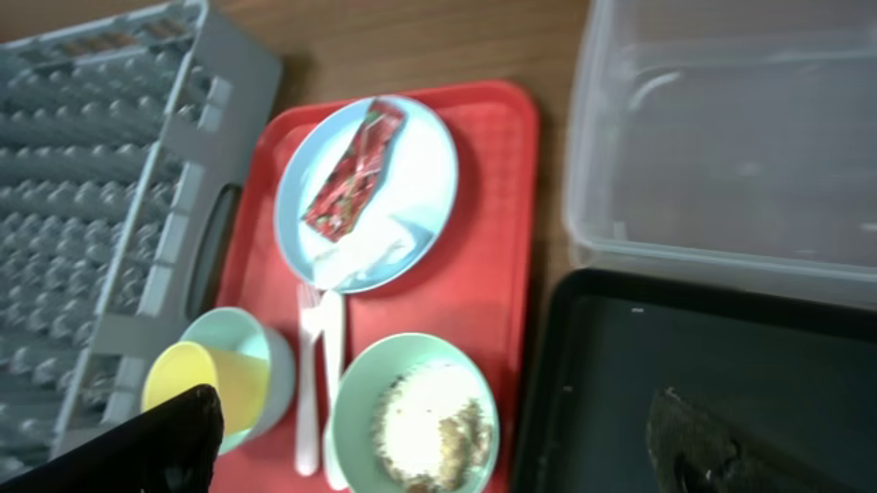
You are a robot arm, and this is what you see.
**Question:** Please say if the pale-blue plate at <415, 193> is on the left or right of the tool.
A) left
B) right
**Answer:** A)

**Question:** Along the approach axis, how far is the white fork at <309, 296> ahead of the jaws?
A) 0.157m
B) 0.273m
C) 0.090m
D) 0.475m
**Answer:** B)

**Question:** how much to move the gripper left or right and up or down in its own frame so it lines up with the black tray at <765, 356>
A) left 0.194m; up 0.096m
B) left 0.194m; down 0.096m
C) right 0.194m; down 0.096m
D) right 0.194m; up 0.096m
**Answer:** C)

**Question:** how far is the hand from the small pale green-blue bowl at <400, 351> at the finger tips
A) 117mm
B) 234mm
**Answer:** B)

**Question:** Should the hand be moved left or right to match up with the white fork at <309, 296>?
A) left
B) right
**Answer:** A)

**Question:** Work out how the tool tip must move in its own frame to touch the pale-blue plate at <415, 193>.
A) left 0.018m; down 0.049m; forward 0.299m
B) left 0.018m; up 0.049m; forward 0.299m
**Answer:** A)

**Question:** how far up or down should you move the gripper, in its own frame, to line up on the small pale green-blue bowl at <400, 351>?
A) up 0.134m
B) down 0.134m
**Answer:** B)

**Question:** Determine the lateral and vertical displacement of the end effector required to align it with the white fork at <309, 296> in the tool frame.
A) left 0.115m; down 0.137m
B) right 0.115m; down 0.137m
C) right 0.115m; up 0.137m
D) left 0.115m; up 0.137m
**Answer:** A)

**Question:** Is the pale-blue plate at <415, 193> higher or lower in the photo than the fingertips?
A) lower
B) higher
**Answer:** B)

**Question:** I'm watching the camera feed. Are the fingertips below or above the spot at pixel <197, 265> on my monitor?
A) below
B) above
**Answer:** A)

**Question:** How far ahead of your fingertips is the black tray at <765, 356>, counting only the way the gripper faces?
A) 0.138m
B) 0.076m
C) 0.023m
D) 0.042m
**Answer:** A)

